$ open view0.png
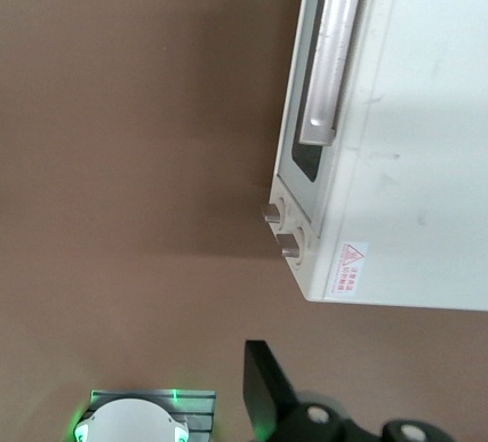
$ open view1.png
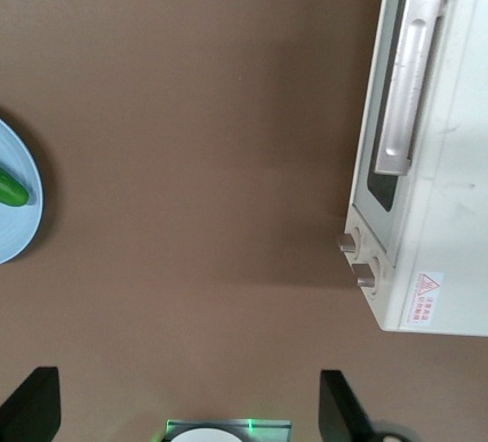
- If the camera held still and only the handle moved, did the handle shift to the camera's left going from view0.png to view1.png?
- no
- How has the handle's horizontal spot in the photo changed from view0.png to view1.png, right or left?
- right
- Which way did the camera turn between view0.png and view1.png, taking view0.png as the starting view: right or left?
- left
